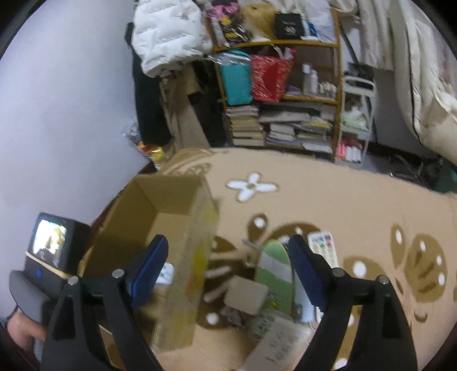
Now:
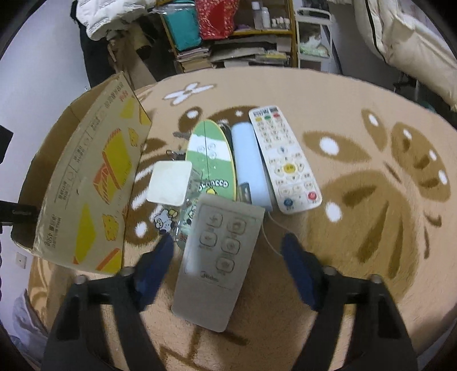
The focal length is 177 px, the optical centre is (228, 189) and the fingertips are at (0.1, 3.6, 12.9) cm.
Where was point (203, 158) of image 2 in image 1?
[270, 276]
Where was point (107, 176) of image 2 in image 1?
[192, 283]
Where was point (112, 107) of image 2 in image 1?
[198, 221]
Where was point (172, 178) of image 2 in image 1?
[249, 296]
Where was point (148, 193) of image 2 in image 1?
[226, 299]
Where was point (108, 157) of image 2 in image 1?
[193, 268]
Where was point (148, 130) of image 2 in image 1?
[216, 225]
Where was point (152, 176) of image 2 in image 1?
[231, 287]
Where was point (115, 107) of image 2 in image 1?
[200, 219]
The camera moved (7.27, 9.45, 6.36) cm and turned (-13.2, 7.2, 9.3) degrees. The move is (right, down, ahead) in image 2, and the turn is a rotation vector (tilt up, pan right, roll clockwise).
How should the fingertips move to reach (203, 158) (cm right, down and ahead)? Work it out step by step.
Match in image 1: (270, 276)
Lens distortion: too large to triangulate
Depth ≈ 18.6 cm
Right of the camera = (x − centre x) × depth / focal length = (203 − 228) × 18.6 / 177 = -2.6 cm
Down from the camera = (y − centre y) × depth / focal length = (158 − 189) × 18.6 / 177 = -3.3 cm
From the fingertips = (right, down, depth) − fingertips = (-2.6, -3.3, 18.6) − (0.1, 3.6, 12.9) = (-2.7, -6.9, 5.7) cm
Would closing now pinch that exact spot? no
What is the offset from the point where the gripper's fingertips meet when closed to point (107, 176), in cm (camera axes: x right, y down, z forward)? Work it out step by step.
Match in image 1: (192, 283)
Lens distortion: too large to triangulate
Depth ≈ 15.7 cm
Right of the camera ≈ -13.0 cm
Down from the camera ≈ -1.4 cm
From the fingertips = (right, down, depth) − fingertips = (-13.0, -1.4, 15.7) − (0.1, 3.6, 12.9) = (-13.1, -5.0, 2.8) cm
Would closing now pinch that exact spot? no
